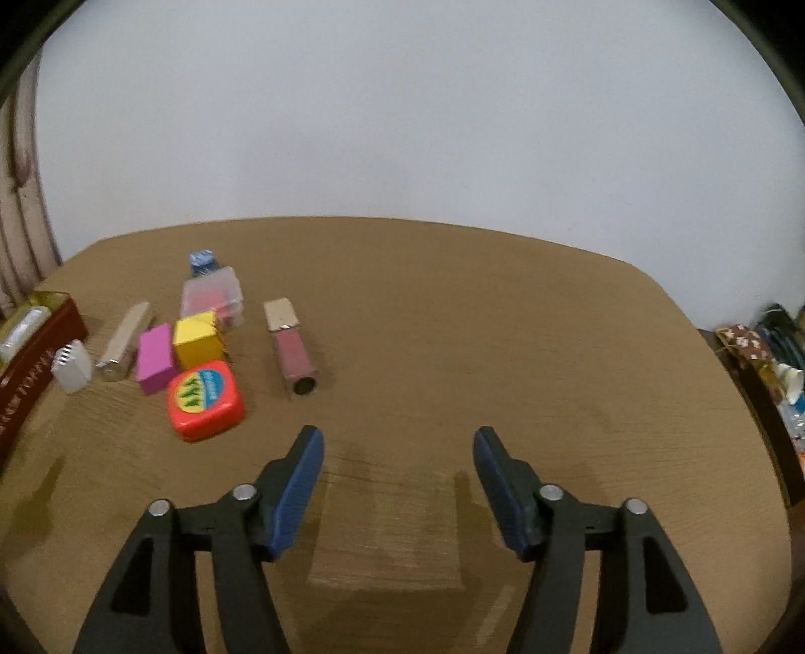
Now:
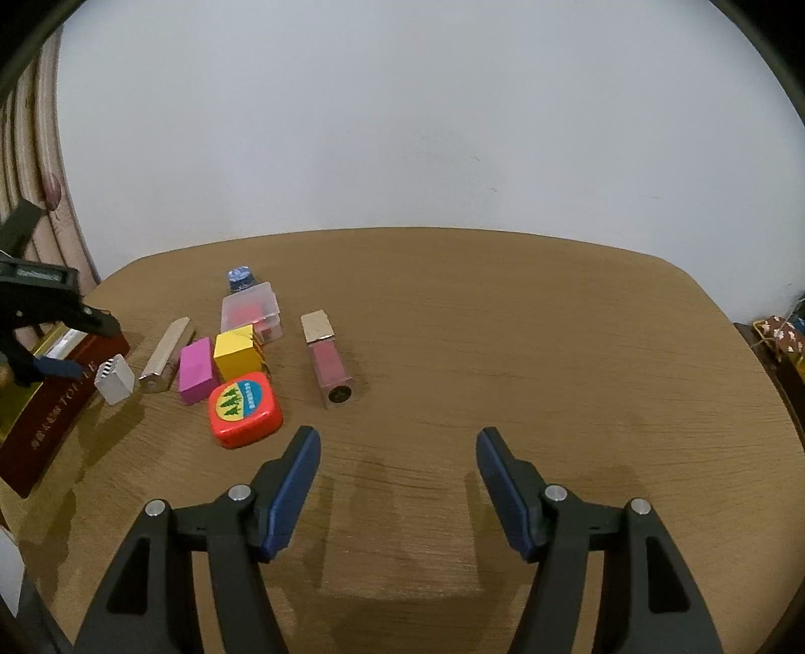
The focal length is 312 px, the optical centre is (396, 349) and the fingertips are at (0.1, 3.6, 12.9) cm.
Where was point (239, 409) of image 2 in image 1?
[200, 400]
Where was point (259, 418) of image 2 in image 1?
[221, 410]
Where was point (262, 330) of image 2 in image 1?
[224, 317]
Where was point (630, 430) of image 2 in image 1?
[600, 428]
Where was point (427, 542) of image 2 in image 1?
[403, 539]
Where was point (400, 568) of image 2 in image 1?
[378, 566]
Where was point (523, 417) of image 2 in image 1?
[493, 412]
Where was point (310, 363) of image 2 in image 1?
[273, 353]
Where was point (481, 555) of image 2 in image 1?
[459, 552]
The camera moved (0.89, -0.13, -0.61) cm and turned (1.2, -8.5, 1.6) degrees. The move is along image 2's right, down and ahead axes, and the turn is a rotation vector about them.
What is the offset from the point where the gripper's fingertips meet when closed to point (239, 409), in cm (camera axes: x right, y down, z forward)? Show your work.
Match in image 1: (200, 400)
Lens distortion: too large to triangulate
Depth by eye: about 16.9 cm
Right of the camera: about -9.5 cm
Down from the camera: about 3.6 cm
From the fingertips = (right, down, depth) - fingertips = (-9.5, 3.6, 16.9) - (0.1, 3.6, 12.9) = (-9.6, 0.0, 4.0) cm
Between the fingers? no
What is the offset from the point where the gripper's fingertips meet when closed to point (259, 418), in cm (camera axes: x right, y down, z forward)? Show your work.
Match in image 1: (221, 410)
Lens distortion: too large to triangulate
Depth by eye: about 16.6 cm
Right of the camera: about -8.0 cm
Down from the camera: about 4.0 cm
From the fingertips = (right, down, depth) - fingertips = (-8.0, 4.0, 16.6) - (0.1, 3.6, 12.9) = (-8.1, 0.4, 3.7) cm
Between the fingers? no
